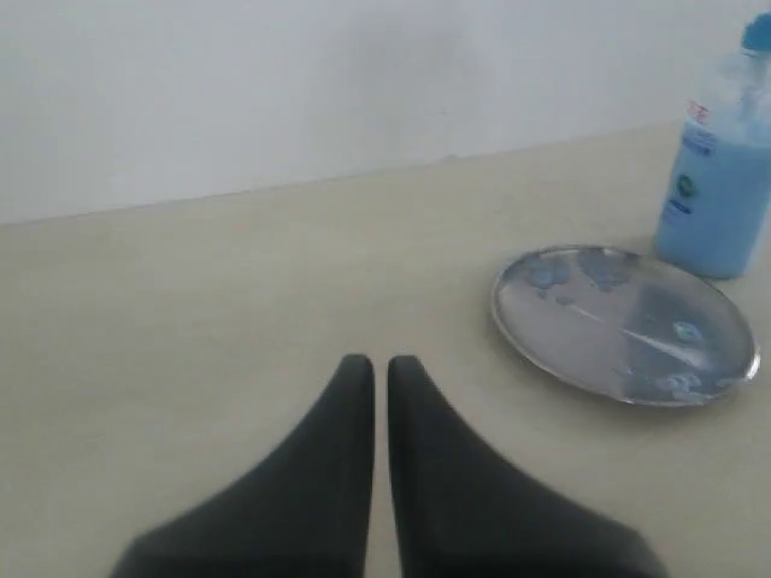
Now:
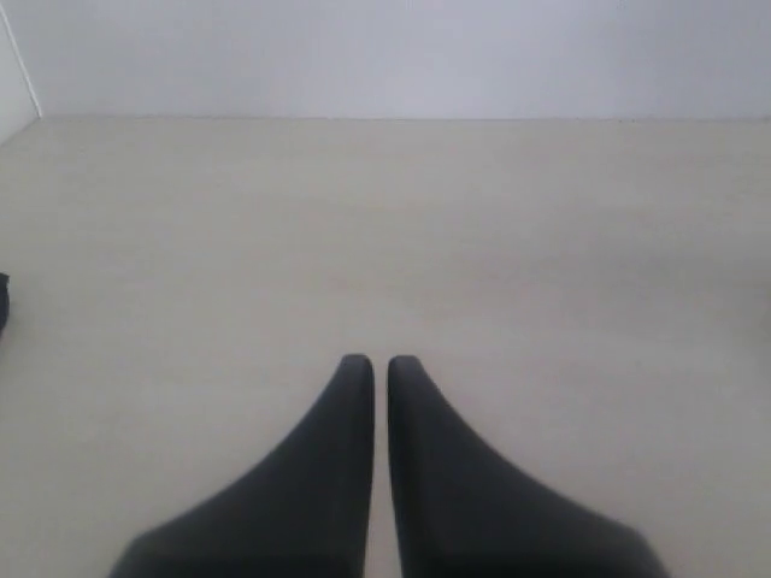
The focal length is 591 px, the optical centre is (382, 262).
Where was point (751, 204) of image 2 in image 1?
[447, 222]
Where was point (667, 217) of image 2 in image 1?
[387, 248]
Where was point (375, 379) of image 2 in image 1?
on the gripper
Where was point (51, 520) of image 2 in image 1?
out of view
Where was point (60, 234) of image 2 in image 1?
out of view
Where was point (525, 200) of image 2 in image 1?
[266, 258]
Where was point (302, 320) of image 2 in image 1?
[52, 444]
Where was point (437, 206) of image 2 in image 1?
[183, 282]
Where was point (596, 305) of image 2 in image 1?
[339, 345]
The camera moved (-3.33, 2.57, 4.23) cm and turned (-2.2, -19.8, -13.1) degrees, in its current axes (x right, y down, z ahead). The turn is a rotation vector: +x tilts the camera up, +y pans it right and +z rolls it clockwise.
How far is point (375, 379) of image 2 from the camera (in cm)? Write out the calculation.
In image 1: it moves with the camera, so can't triangulate
Depth by eye ≈ 10.5 cm
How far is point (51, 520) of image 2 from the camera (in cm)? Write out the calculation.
In image 1: out of view, so can't triangulate
Depth by eye ≈ 26.7 cm
